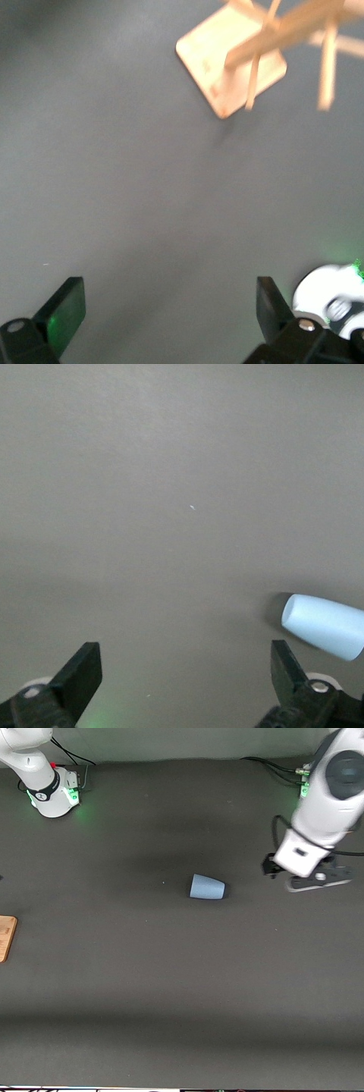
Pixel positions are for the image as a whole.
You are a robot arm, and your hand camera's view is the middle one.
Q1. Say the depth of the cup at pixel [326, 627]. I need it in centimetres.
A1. Close to 39.0 centimetres.

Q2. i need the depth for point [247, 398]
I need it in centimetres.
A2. Roughly 41.4 centimetres from the viewpoint.

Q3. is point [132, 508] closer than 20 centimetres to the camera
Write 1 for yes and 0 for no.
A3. 0

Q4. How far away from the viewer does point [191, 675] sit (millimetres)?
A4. The depth is 513 millimetres.

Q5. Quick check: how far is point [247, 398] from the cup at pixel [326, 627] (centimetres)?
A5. Approximately 34.1 centimetres.

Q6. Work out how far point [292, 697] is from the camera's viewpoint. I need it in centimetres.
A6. Its depth is about 10.2 centimetres.

